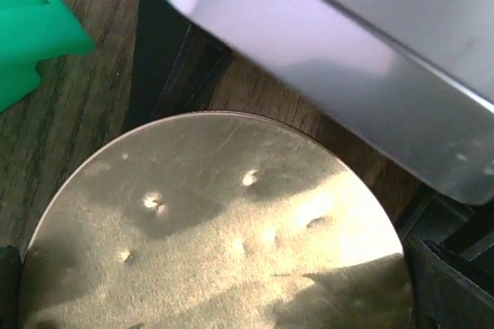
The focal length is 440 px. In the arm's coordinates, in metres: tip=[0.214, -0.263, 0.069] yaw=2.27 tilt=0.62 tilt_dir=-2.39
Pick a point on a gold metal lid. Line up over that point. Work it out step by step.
Gold metal lid: at (211, 246)
Where the gripper would land: (212, 271)
Gap right in the picture: about 0.000 m
Gap up in the picture: about 0.006 m
Picture right, in the arm's axes = (cos(yaw), sin(yaw)) = (cos(2.27), sin(2.27)) = (-0.644, 0.765)
Picture up, in the arm's axes = (-sin(yaw), cos(yaw)) = (-0.765, -0.644)
Move = gap right * picture right + gap up * picture up = 0.000 * (-0.644, 0.765) + 0.006 * (-0.765, -0.644) = (-0.005, -0.004) m
Target = tip + move = (0.214, -0.263) + (-0.005, -0.004) = (0.209, -0.267) m
Distance to move = sqrt((-0.005)^2 + (-0.004)^2) = 0.006 m
Lined up before the move (within 0.02 m)? 0.006 < 0.02, so yes
